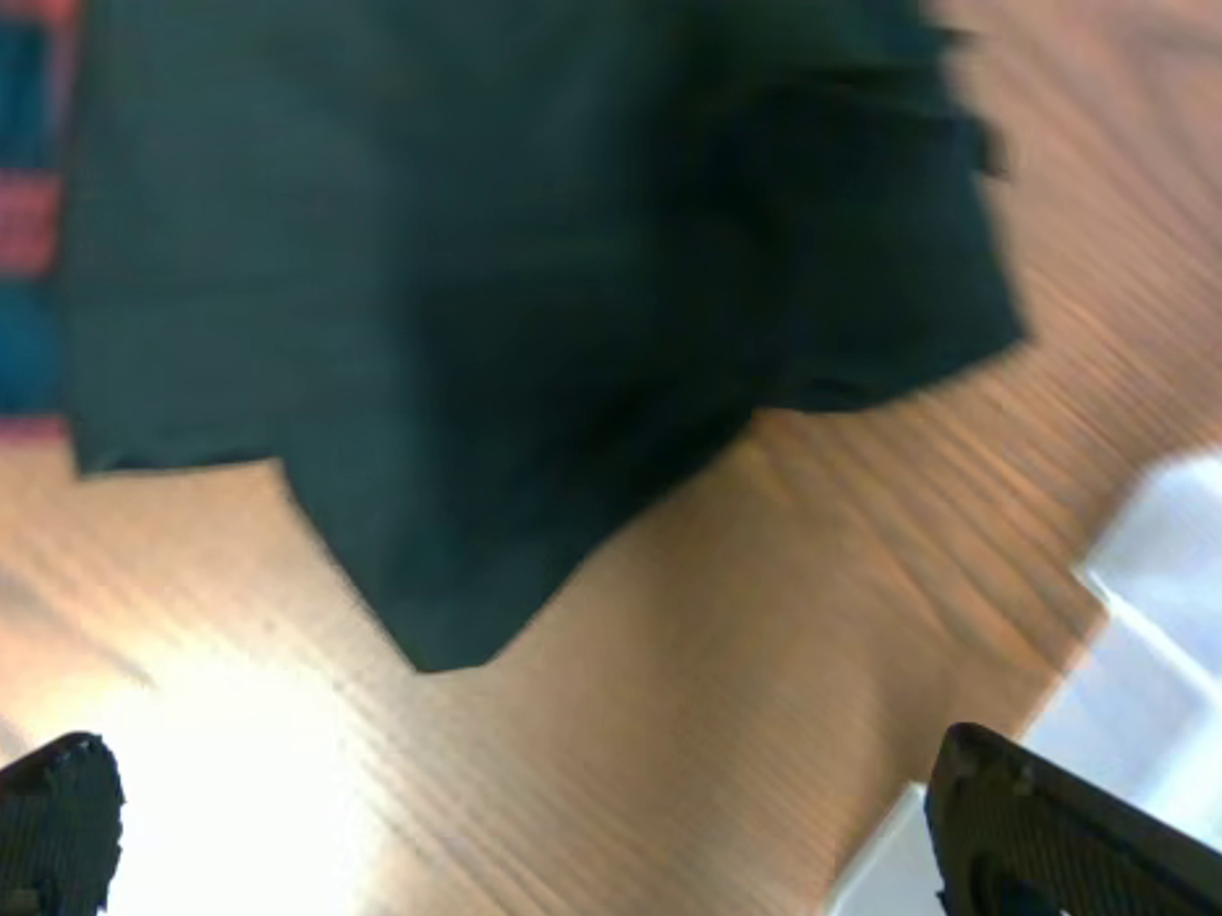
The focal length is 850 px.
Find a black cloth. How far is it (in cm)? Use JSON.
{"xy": [485, 236], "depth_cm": 24.6}
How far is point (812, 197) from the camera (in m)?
0.270
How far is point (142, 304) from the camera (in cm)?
24.8
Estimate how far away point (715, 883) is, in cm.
30.5
